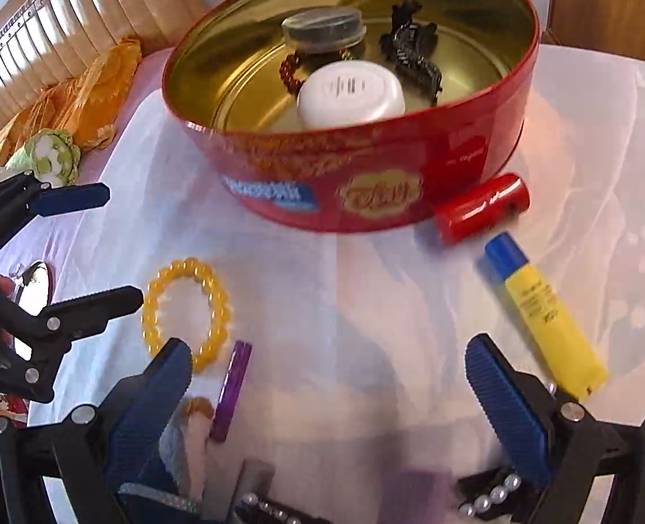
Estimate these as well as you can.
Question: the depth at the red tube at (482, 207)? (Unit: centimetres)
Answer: 16.9

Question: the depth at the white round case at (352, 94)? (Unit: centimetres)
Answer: 21.7

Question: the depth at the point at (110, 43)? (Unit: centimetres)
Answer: 86.4

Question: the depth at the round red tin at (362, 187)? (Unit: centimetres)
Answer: 16.8

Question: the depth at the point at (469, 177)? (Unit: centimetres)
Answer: 17.7

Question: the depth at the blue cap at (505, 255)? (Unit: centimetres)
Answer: 16.4

